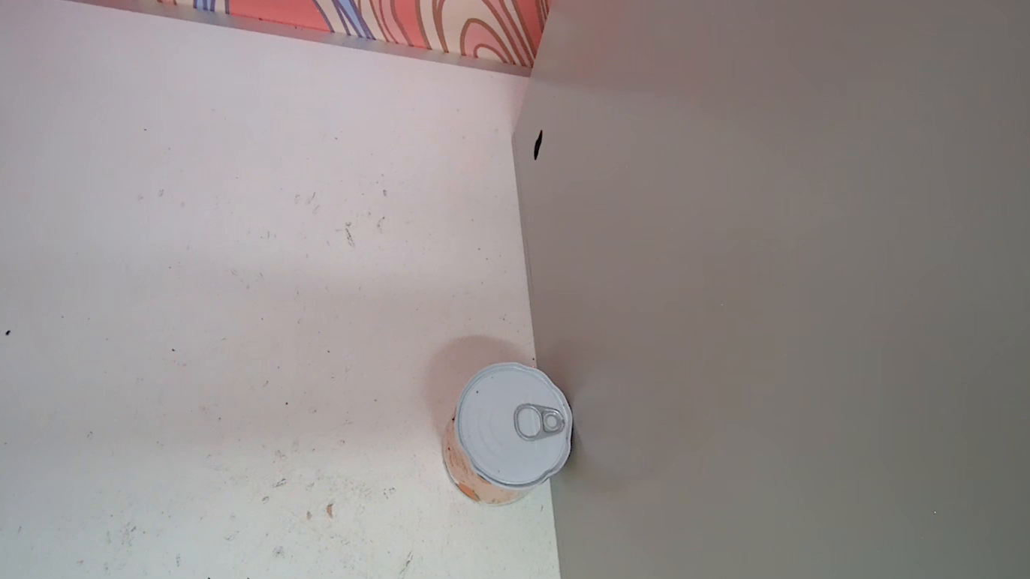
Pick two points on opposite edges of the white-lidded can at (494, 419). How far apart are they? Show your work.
Real span ≈ 7.1 cm
Edge pixels: (467, 383), (541, 482)
Span in the image = √((541 - 467)² + (482 - 383)²) = 124 px
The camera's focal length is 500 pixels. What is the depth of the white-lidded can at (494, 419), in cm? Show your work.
Depth = focal length × real span / span in the image = 500 × 7.1 / 124 = 28.6 cm
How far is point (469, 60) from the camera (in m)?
0.541
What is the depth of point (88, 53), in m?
0.416
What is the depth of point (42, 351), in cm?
31.8
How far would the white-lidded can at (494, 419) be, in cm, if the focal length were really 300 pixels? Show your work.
Depth = focal length × real span / span in the image = 300 × 7.1 / 124 = 17.2 cm
